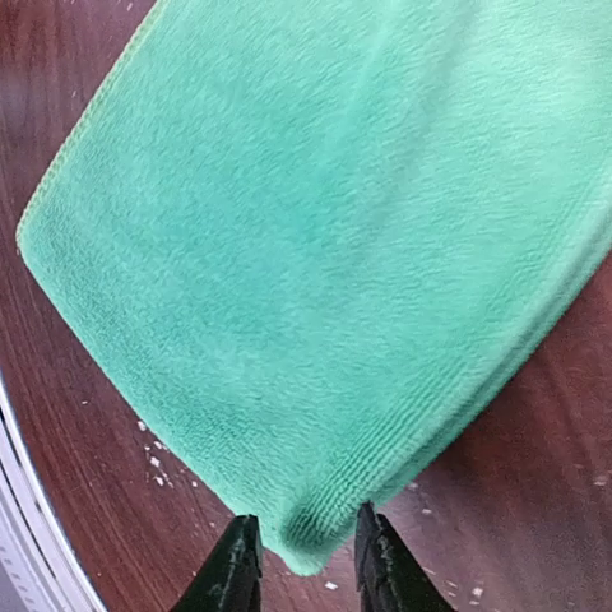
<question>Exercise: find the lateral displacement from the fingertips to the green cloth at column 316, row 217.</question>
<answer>right: 2mm</answer>
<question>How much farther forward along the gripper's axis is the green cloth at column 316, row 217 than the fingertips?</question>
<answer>44mm</answer>
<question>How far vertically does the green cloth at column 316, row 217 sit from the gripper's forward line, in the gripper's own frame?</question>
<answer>up: 64mm</answer>
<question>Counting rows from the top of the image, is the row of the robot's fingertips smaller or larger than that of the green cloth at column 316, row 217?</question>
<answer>larger</answer>
